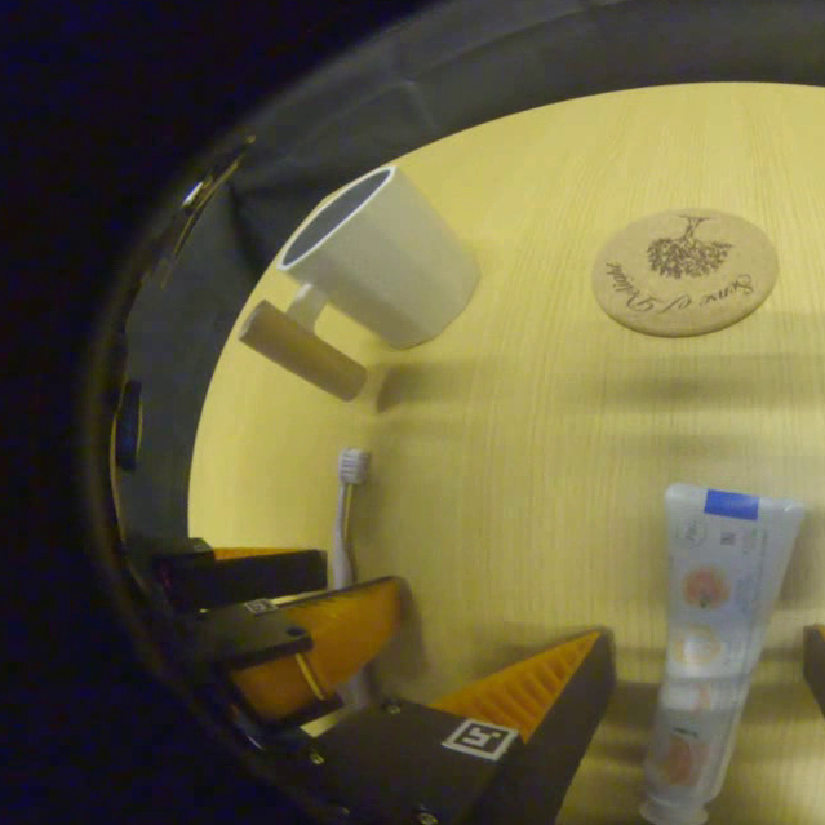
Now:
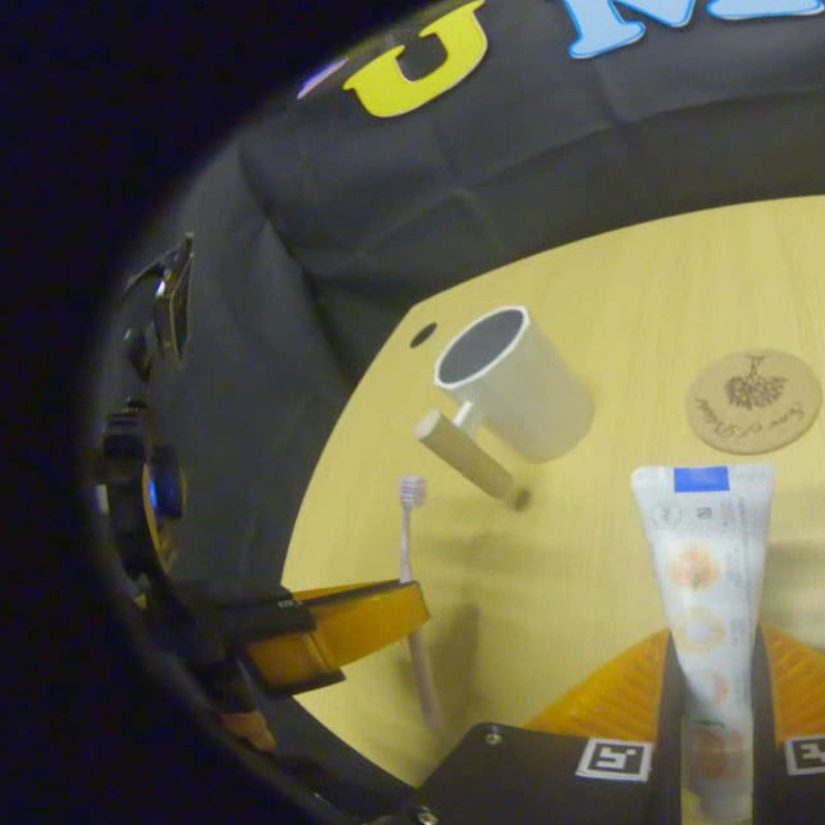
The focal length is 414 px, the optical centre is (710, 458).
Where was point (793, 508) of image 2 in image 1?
[724, 411]
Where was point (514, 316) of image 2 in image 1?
[382, 176]
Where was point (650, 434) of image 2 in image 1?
[542, 305]
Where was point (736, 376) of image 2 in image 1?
[665, 237]
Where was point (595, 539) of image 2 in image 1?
[461, 446]
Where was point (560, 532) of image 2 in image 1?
[422, 438]
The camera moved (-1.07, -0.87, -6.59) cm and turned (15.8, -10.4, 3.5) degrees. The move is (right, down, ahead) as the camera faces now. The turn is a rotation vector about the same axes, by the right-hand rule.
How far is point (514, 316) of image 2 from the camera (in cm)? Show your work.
Same point in image 1: (382, 176)
Lens distortion: too large to triangulate
Depth ≈ 23.4 cm
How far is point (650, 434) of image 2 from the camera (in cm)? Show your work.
Same point in image 1: (542, 305)
Lens distortion: too large to triangulate
Depth ≈ 27.9 cm
